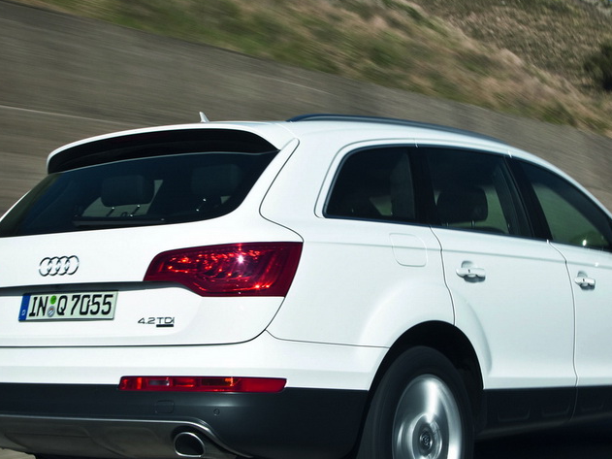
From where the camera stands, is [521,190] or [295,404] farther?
[521,190]

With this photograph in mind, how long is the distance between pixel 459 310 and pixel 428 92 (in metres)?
14.8

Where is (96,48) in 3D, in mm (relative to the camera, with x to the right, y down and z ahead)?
(-1833, -1589, 10051)

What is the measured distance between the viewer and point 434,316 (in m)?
5.10

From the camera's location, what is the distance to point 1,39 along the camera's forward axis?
29.9 ft

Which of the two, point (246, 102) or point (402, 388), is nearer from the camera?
point (402, 388)

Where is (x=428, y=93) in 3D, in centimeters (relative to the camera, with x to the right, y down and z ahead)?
(215, -238, 1979)

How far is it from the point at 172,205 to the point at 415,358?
1.28 m

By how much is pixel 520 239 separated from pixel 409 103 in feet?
29.5

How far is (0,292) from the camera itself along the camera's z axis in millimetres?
5046

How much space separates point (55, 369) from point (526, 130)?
1319 cm

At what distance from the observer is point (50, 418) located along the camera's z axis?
15.2 feet

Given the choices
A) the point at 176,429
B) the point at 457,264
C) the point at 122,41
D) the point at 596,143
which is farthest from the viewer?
the point at 596,143

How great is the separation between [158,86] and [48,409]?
6.36m

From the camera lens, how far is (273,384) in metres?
4.41

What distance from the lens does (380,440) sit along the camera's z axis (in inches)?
189

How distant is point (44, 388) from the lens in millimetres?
4709

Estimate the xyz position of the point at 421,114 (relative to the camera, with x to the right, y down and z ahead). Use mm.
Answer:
(1529, -1528, 14919)

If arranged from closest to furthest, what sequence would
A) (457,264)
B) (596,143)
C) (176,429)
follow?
(176,429), (457,264), (596,143)

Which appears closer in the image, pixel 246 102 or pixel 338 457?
pixel 338 457

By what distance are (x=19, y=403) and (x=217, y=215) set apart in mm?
1165

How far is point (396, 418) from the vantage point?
493cm

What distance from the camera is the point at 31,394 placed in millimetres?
4743
